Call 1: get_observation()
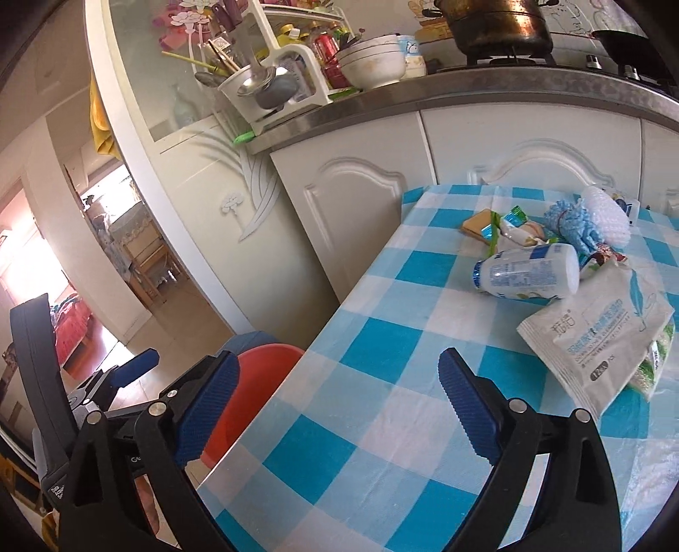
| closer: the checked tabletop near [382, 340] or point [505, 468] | point [505, 468] |
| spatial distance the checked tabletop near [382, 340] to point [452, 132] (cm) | 35.7 |
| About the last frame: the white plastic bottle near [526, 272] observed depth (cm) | 15.5 |
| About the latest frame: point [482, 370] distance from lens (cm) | 16.7 |
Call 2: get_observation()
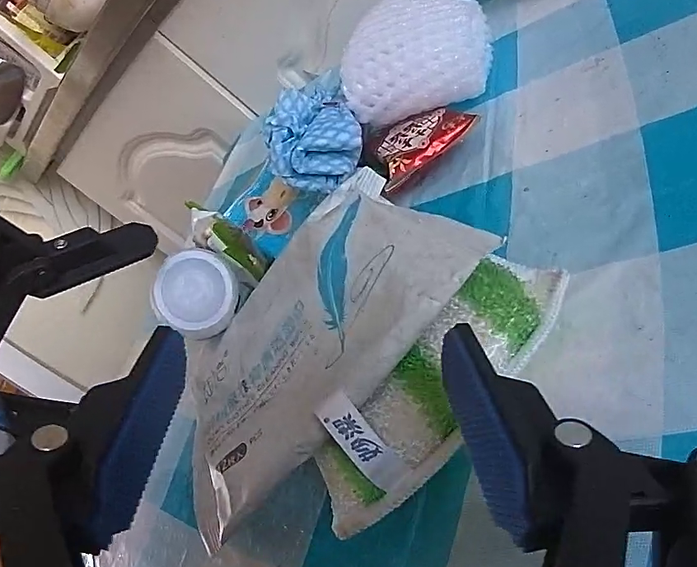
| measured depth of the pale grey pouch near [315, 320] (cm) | 17.1 |
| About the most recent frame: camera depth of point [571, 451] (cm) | 7.6 |
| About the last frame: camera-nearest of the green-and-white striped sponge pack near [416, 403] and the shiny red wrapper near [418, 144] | green-and-white striped sponge pack |
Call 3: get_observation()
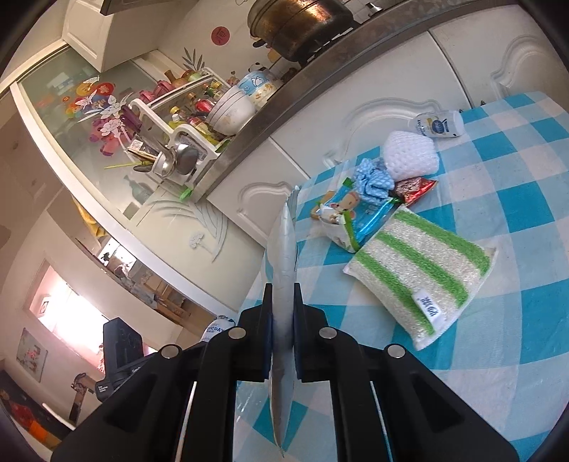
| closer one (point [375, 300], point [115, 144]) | point [375, 300] |
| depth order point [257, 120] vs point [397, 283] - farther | point [257, 120] |
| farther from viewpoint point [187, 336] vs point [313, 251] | point [187, 336] |
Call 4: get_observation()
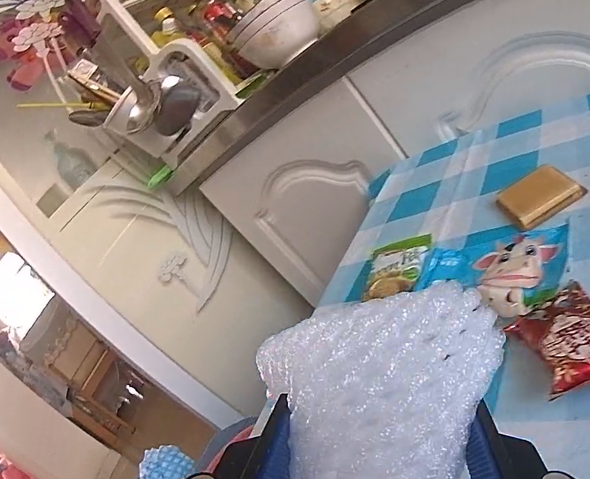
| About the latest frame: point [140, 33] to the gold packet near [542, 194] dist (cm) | 63.6 |
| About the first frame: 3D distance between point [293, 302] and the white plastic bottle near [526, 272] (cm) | 75.9 |
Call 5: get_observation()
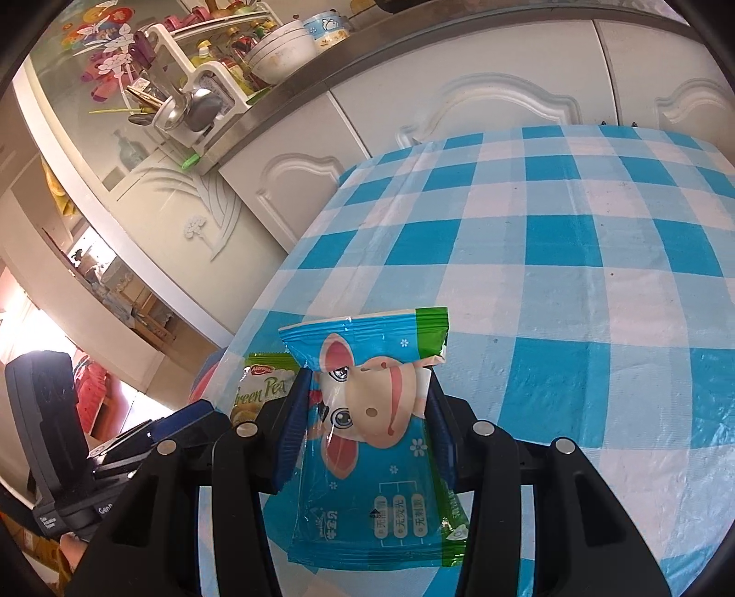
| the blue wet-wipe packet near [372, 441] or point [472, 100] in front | blue wet-wipe packet near [372, 441] |
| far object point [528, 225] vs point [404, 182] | point [404, 182] |
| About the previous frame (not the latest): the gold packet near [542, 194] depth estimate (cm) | 27.5 |
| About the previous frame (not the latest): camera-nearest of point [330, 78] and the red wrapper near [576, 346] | red wrapper near [576, 346] |
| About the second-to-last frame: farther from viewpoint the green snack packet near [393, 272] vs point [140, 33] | point [140, 33] |
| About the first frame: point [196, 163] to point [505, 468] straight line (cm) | 72.0 |
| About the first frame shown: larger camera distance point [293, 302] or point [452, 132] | point [293, 302] |
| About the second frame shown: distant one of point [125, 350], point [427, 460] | point [125, 350] |
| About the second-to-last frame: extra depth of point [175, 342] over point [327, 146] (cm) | 17.6 |
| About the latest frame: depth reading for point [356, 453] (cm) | 9.8 |
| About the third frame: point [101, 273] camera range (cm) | 182.3 |
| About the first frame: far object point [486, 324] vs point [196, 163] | point [196, 163] |
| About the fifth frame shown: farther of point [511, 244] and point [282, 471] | point [511, 244] |
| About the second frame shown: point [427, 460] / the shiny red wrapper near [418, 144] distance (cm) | 14.4 |
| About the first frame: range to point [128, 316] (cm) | 181.5 |
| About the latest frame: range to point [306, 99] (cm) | 36.9 |
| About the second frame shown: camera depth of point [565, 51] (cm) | 21.0 |
